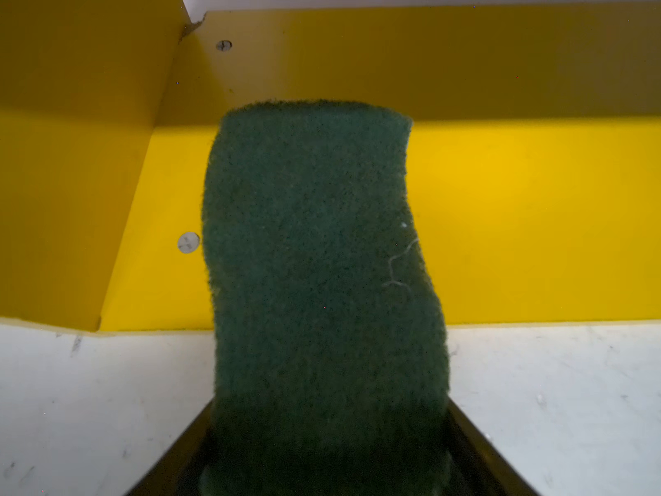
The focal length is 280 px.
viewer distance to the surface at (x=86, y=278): 111 mm
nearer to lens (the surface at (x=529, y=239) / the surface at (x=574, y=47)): the surface at (x=529, y=239)
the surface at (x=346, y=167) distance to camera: 88 mm
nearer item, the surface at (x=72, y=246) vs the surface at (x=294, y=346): the surface at (x=294, y=346)
